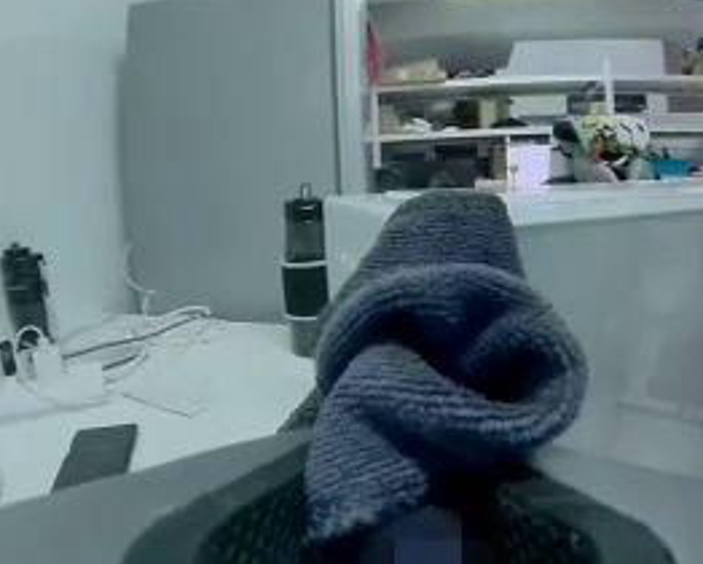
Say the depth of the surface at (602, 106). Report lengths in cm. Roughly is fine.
Roughly 272 centimetres.
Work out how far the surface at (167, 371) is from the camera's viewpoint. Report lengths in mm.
Somewhere near 614 millimetres.
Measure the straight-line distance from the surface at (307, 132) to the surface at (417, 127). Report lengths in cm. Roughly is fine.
Around 266 centimetres.
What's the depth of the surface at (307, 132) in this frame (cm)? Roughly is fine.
80 centimetres.
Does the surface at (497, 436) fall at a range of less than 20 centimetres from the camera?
Yes.
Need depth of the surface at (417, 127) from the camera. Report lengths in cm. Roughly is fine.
Around 318 centimetres.
